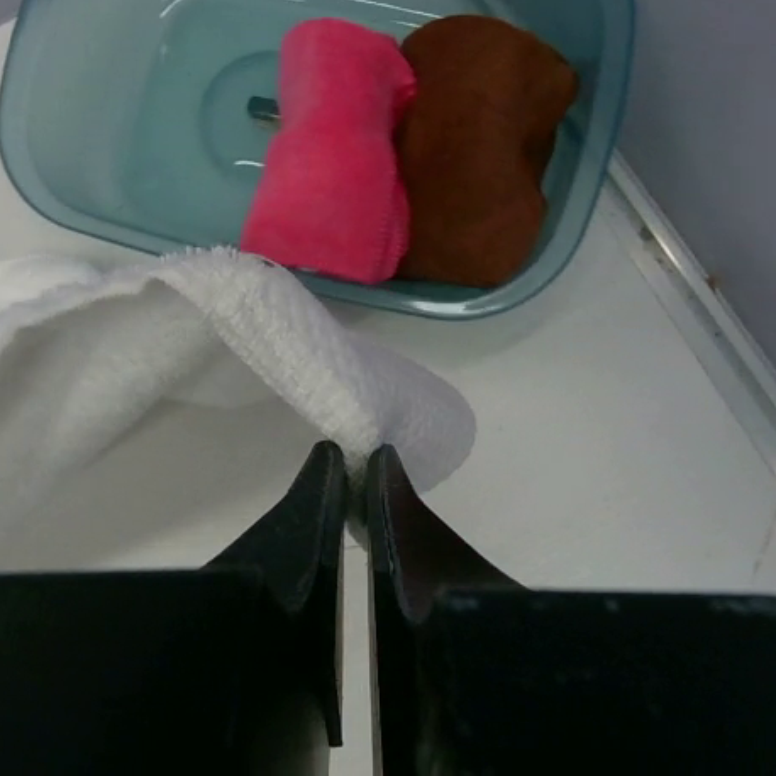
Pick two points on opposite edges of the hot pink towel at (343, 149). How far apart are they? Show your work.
Physical span: about 14.2 cm
Endpoints: (318, 270), (369, 29)
Span in the image = sqrt((369 - 318)^2 + (270 - 29)^2) = 246 px
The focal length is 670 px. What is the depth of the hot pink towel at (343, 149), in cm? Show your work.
Distance from the camera = focal length * physical span / span in the image = 670 * 14.2 / 246 = 38.7 cm
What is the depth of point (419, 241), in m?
0.382
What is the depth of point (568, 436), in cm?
42.0
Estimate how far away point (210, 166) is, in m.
0.473
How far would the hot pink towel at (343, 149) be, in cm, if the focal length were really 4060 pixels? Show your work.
Distance from the camera = focal length * physical span / span in the image = 4060 * 14.2 / 246 = 234.4 cm
